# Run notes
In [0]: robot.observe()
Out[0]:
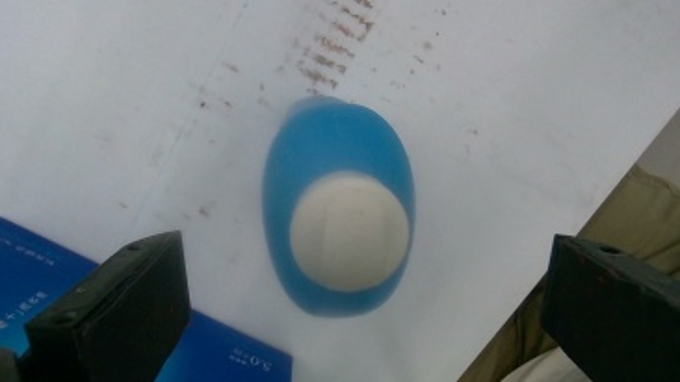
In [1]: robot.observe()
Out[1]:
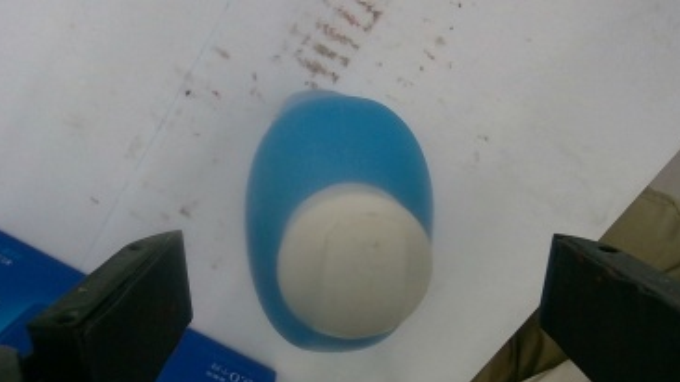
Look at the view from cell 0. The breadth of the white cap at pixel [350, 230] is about 3.2 centimetres.
